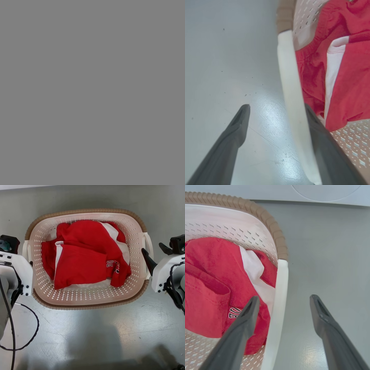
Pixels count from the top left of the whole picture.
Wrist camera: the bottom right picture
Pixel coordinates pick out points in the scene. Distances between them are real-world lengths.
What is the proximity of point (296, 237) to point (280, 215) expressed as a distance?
0.186 feet

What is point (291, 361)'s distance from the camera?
229 mm

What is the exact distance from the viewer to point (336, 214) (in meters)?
0.223

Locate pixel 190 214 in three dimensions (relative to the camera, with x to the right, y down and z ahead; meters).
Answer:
(-0.112, -0.080, 0.160)

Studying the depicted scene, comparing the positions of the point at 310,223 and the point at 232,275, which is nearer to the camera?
the point at 232,275

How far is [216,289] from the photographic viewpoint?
18.0 centimetres

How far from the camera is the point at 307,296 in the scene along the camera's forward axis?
0.751ft

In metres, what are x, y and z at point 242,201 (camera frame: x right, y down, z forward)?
(-0.033, -0.073, 0.119)

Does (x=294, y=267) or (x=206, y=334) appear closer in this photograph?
(x=206, y=334)

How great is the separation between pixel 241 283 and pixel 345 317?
185 millimetres

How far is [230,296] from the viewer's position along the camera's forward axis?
7.10 inches

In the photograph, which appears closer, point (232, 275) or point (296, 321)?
point (232, 275)

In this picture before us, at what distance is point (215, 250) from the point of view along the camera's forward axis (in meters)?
0.194

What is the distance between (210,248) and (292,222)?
15.4cm

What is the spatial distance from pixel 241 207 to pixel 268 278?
99 mm

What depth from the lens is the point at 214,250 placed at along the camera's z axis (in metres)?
0.195

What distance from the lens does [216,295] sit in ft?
0.565

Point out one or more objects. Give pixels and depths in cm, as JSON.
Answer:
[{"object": "washing machine", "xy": [323, 193], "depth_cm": 19.7}]
